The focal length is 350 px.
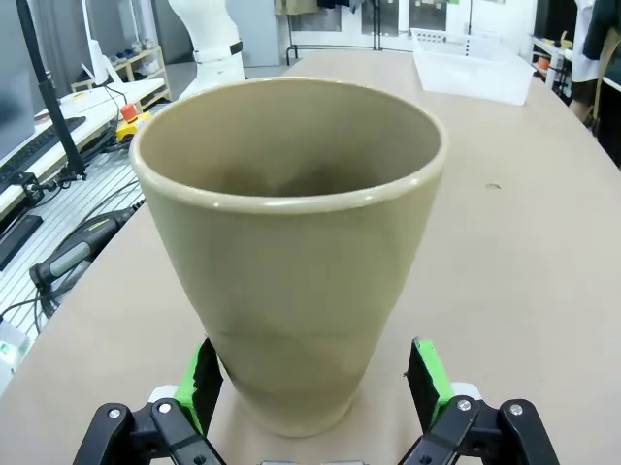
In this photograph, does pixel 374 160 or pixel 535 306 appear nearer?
pixel 374 160

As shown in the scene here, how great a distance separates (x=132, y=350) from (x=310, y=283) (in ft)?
0.652

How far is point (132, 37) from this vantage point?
8.589ft

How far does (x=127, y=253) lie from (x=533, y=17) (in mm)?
4150

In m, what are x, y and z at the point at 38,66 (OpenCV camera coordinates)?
(-0.443, -0.289, 0.387)

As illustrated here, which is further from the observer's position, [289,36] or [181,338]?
[289,36]

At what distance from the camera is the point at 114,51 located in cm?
250.5

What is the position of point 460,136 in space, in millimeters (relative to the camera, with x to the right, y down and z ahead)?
(192, -143, 417)

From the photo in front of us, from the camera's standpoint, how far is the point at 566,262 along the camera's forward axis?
250 millimetres

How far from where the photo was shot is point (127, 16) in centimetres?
246.4

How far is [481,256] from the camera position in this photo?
0.263 meters

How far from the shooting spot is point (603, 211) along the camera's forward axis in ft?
0.971

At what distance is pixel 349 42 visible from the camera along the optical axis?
3.402 meters

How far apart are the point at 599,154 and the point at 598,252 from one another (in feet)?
0.851

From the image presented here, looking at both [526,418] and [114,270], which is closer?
[526,418]

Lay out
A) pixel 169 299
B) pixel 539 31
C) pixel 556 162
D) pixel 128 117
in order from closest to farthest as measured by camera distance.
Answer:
pixel 169 299
pixel 556 162
pixel 128 117
pixel 539 31

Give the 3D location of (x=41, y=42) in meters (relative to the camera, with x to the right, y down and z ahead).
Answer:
(-2.145, -1.607, 1.823)

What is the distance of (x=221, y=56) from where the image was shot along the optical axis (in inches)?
26.93

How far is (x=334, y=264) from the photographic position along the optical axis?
0.072 m

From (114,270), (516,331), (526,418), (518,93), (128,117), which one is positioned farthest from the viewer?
(128,117)

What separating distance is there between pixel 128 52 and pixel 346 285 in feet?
10.873

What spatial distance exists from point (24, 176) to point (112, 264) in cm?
60.0

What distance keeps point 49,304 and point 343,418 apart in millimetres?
478
